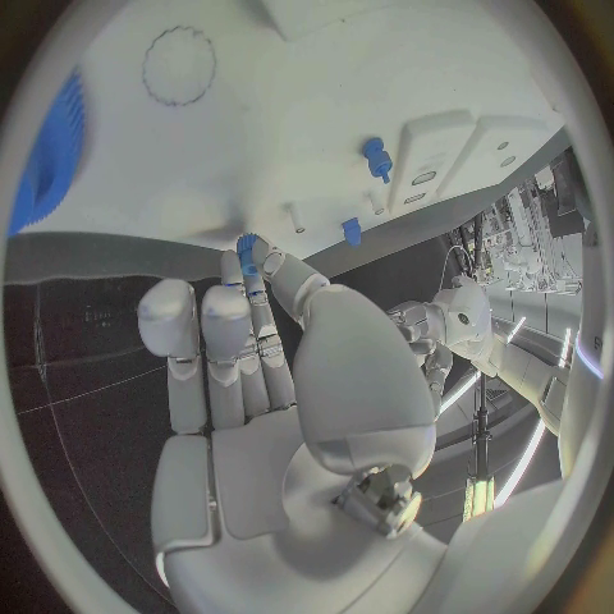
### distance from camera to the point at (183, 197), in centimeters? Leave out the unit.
7.5

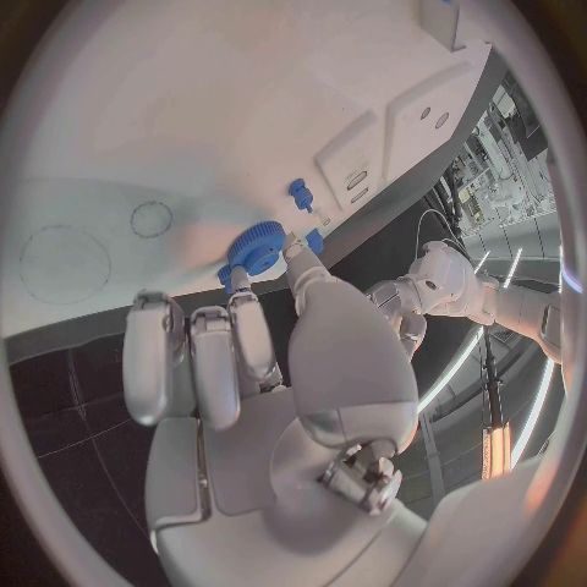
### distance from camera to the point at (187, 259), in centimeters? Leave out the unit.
11.7

